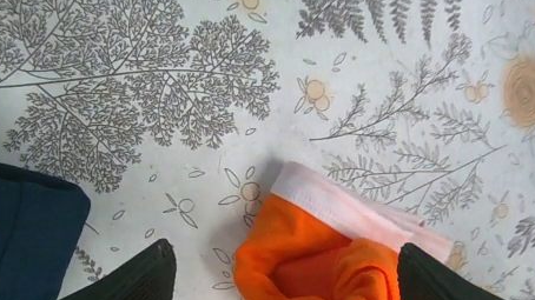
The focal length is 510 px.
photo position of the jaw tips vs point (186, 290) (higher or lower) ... Higher
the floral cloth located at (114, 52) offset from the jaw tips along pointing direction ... 9.8 cm
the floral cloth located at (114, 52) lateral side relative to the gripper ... Left
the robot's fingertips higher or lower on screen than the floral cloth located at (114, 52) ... Lower
